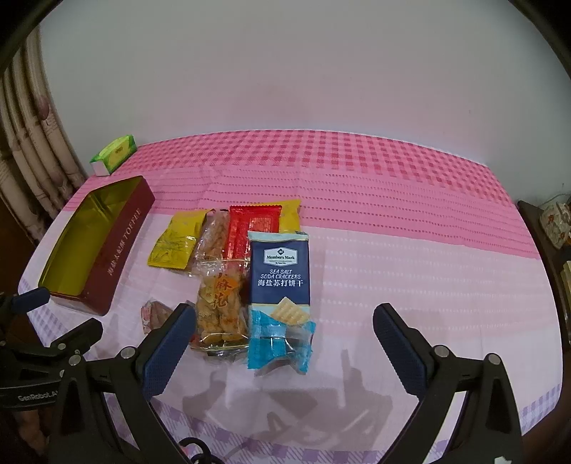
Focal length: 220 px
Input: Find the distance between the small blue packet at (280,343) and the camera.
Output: 14.3cm.
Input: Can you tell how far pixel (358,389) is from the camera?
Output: 15.1cm.
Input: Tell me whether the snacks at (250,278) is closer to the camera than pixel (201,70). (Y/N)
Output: Y.
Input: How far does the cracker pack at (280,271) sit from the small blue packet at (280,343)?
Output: 6.5cm.
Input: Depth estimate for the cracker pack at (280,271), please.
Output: 19.0cm.
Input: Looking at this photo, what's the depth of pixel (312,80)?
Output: 36.8cm.
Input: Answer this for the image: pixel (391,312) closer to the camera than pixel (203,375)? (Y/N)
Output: Y.
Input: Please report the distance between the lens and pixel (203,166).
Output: 39.0cm.
